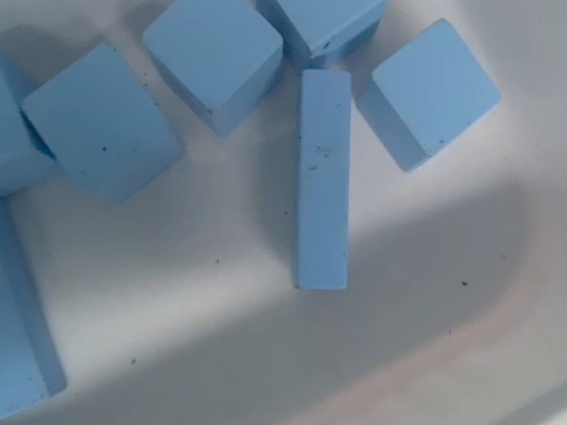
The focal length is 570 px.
<question>For this image, determine the depth of the spot at pixel column 337, row 85.
(A) 16.2 cm (B) 28.6 cm</question>
<answer>A</answer>
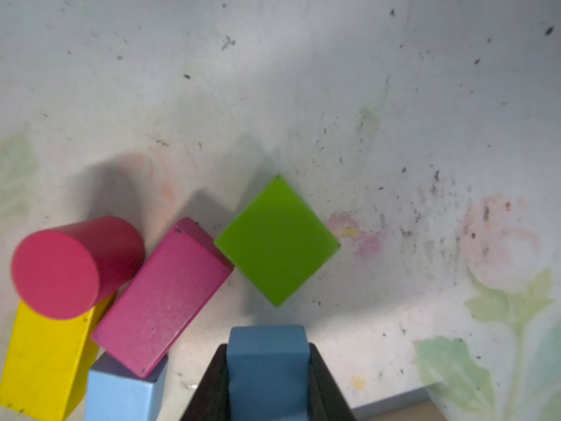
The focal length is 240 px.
<question>For this image, determine the depth of the spot at pixel column 45, row 164.
(A) 17.7 cm (B) 9.6 cm (C) 32.5 cm (D) 5.2 cm</question>
<answer>B</answer>
